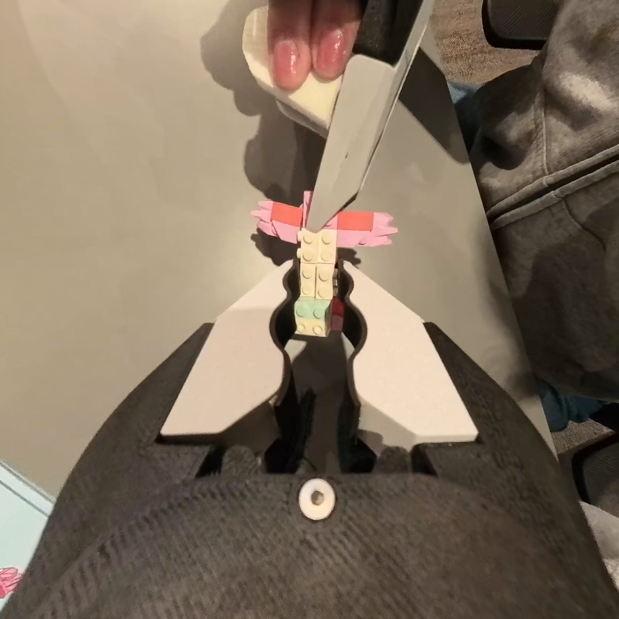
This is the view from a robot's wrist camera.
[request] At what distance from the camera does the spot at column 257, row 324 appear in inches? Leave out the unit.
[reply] 3.7
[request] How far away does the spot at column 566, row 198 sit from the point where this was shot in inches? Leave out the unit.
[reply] 7.0
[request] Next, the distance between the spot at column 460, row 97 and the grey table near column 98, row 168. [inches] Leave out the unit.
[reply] 13.8
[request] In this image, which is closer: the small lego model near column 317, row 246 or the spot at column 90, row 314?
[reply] small lego model near column 317, row 246
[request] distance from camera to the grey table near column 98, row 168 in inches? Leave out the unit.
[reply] 6.8
